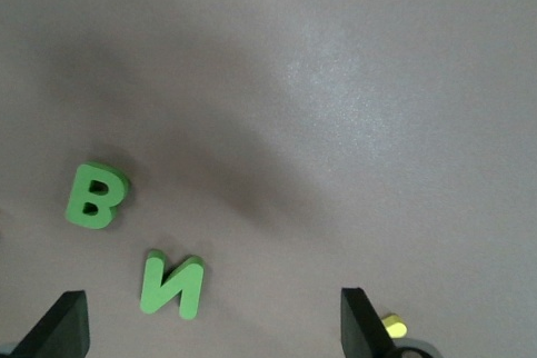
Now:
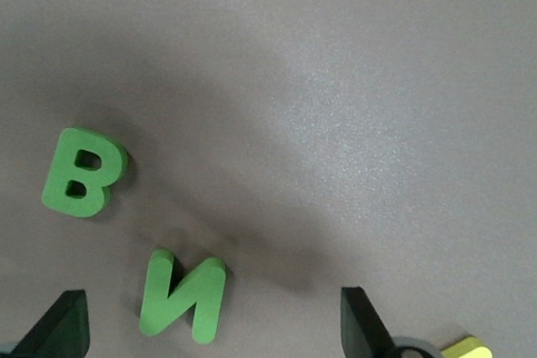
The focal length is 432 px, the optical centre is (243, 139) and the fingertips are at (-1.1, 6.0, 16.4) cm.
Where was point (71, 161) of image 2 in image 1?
[86, 189]
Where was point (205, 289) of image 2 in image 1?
[188, 280]
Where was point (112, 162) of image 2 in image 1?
[117, 189]
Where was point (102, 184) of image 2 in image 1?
[110, 204]
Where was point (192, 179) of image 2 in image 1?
[178, 198]
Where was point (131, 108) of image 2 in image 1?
[131, 146]
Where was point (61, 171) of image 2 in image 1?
[79, 196]
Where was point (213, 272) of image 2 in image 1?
[194, 268]
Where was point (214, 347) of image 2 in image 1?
[196, 321]
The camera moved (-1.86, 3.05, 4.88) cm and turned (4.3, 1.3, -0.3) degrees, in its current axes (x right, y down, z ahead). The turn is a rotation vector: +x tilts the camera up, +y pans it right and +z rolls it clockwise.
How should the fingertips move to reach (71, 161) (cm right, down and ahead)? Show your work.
In image 1: (86, 189)
Lens distortion: small
Without the rotation = (86, 189) rotated by (-4.3, -1.3, 0.3) degrees = (73, 222)
Shift in y = 222 - 161 = 61 px
Pixels from centre = 222 - 139 = 83 px
Depth = (focal length · move down - pixels from centre · move ahead) / shift = (432 · 3.05 - 83 · 4.88) / 61 = (1317.6 - 405.04) / 61 = 912.56 / 61 = 15.0 cm
Right of the camera = (x - centre x) · depth / focal length = (71 - 243) · 15.0 / 432 = -6.0 cm
Down from the camera = (y - centre y) · depth / focal length = (161 - 139) · 15.0 / 432 = 0.8 cm
From the fingertips = (right, down, depth) - fingertips = (-6.0, 0.8, 15.0) - (-1.1, 6.0, 16.4) = (-4.9, -5.2, -1.4) cm
Between the fingers? no
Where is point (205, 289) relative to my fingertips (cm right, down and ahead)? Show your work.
In image 1: (188, 280)
Lens distortion: small
Without the rotation = (188, 280) rotated by (-4.3, -1.3, 0.3) degrees = (175, 317)
Shift in x = 175 - 205 = -30 px
Pixels from centre = 175 - 243 = -68 px
Depth = (focal length · move right - pixels from centre · move ahead) / shift = (432 · (-1.86) - (-68) · 4.88) / (-30) = (-803.52 - (-331.84)) / (-30) = -471.68 / (-30) = 15.7 cm
Right of the camera = (x - centre x) · depth / focal length = (205 - 243) · 15.7 / 432 = -1.4 cm
Down from the camera = (y - centre y) · depth / focal length = (289 - 139) · 15.7 / 432 = 5.5 cm
From the fingertips = (right, down, depth) - fingertips = (-1.4, 5.5, 15.7) - (-1.1, 6.0, 16.4) = (-0.3, -0.5, -0.7) cm
Between the fingers? yes
